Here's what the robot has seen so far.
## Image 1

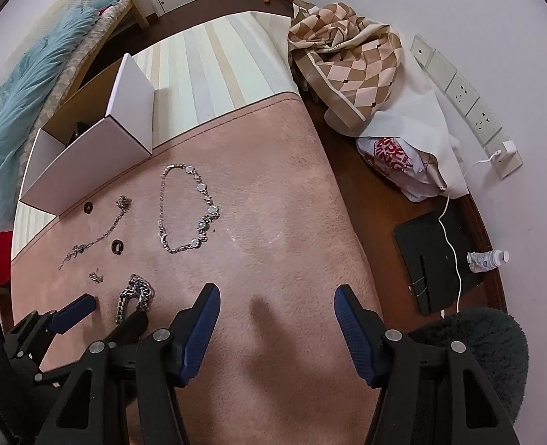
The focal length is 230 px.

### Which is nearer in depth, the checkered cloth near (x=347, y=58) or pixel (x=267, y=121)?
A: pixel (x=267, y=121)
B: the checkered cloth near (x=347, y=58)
A

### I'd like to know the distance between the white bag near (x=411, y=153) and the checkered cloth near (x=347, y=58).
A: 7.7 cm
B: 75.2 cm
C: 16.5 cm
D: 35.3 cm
D

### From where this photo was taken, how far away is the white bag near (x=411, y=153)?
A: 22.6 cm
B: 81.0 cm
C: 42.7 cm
C

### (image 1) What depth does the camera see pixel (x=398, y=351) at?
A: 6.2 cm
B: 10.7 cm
A

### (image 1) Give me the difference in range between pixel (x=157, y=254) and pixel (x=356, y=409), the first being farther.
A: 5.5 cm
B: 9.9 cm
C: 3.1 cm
A

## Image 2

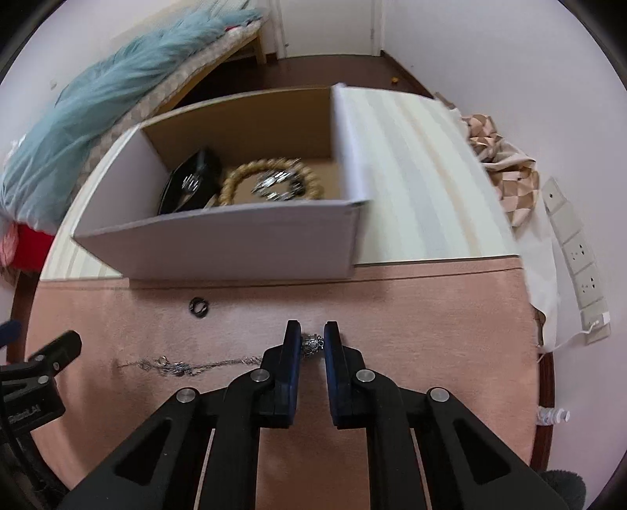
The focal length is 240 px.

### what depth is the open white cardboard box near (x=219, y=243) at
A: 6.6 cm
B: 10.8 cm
B

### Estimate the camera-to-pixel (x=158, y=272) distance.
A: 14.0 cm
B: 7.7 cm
A

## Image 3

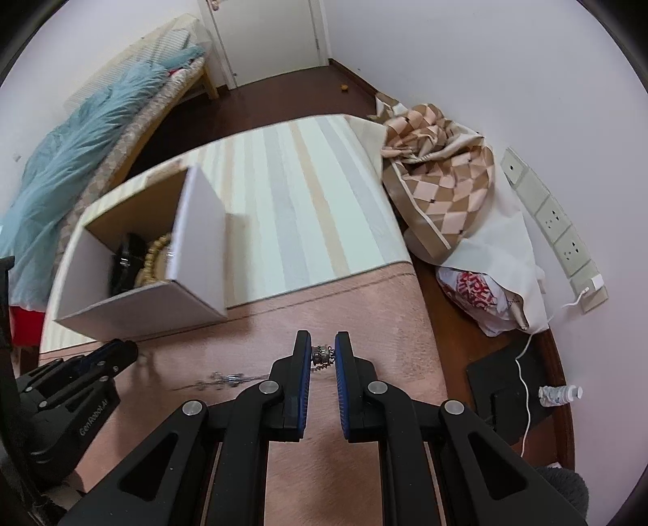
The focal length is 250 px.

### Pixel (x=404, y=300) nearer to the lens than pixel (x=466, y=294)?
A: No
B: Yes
B

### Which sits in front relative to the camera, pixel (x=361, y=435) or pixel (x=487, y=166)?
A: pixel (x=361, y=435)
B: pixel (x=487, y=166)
A

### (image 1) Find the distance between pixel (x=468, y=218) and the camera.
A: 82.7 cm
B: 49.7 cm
B

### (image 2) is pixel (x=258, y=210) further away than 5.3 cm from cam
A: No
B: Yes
B

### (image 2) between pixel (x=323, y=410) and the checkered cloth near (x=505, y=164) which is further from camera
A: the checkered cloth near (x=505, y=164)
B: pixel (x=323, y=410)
A

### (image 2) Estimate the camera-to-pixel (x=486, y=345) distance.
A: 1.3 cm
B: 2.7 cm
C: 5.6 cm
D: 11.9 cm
D

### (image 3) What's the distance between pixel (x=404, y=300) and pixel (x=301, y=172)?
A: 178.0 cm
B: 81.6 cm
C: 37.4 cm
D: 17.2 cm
D

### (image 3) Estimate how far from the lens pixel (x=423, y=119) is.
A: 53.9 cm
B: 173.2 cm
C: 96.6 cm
A

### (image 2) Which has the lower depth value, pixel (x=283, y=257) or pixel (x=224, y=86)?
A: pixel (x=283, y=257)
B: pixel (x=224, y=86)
A

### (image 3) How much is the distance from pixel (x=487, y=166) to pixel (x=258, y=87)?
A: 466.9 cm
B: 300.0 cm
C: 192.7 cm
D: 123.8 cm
C

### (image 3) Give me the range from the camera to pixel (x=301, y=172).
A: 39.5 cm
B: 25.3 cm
B

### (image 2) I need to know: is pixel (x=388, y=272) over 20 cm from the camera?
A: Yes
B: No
B

